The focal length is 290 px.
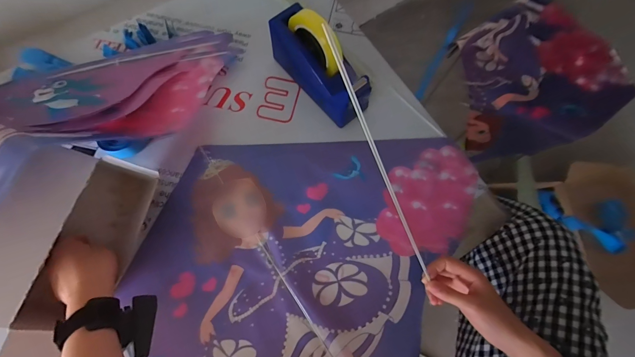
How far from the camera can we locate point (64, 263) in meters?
0.34

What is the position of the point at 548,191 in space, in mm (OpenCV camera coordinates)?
(835, 45, 1036)

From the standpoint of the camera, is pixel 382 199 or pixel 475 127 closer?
pixel 382 199

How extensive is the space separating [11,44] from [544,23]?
120.3cm

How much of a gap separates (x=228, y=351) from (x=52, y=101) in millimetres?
468

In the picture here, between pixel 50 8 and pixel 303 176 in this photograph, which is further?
pixel 50 8

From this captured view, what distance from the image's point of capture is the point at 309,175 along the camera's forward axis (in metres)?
0.51

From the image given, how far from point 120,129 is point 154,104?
0.263ft

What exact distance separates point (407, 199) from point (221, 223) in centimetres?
32.1

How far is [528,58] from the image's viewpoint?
0.72 metres

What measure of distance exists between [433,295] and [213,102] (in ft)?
1.61

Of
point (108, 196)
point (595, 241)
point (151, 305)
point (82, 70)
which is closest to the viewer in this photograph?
point (151, 305)

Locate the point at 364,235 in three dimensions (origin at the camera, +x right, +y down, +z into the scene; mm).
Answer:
(78, 94, 477)

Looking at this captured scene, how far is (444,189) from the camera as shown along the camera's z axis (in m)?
0.51

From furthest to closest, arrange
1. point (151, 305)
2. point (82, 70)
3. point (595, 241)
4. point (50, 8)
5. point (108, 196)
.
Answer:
point (595, 241), point (50, 8), point (82, 70), point (108, 196), point (151, 305)

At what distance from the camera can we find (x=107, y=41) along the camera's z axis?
0.58 metres

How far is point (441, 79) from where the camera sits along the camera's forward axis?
92.3 centimetres

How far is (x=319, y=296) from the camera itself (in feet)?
1.46

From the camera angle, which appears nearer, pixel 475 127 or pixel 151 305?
pixel 151 305

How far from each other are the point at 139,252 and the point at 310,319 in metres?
0.29

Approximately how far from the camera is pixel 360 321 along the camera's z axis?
1.441 feet

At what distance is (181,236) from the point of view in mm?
476

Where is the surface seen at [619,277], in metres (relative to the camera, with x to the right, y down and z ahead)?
(1.144, 0.375, 1.085)
